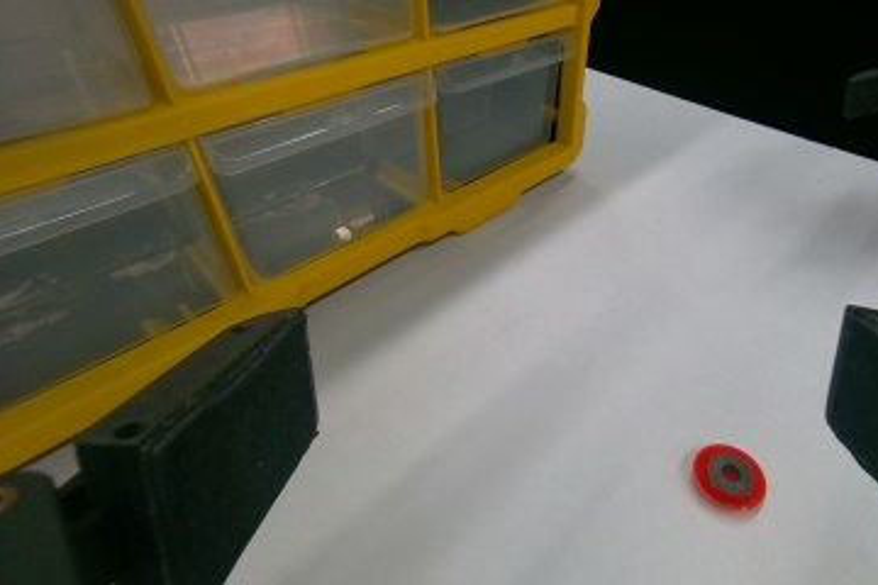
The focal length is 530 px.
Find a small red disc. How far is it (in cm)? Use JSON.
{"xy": [728, 471], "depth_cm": 21.7}
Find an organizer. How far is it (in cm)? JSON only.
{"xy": [249, 142], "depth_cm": 21.5}
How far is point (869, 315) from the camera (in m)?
0.084
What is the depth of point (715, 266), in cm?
32.9
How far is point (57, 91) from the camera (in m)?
0.171
